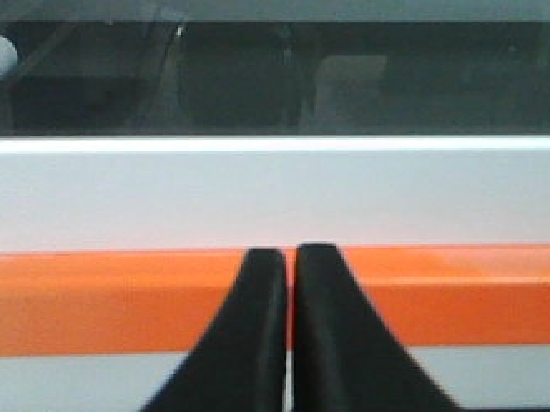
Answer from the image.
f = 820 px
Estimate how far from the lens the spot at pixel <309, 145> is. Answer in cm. 25.1
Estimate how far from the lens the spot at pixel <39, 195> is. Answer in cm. 25.3
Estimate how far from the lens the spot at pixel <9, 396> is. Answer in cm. 28.0
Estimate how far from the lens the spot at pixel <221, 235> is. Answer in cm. 26.2
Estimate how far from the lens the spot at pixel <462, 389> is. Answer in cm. 28.6
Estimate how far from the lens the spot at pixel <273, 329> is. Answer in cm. 9.4
